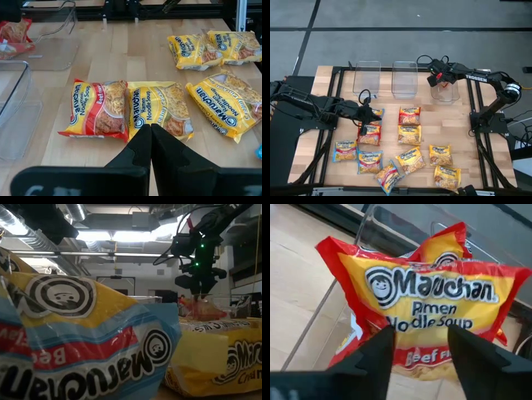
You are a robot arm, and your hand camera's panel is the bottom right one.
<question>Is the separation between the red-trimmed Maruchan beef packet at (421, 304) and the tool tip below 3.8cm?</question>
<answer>yes</answer>
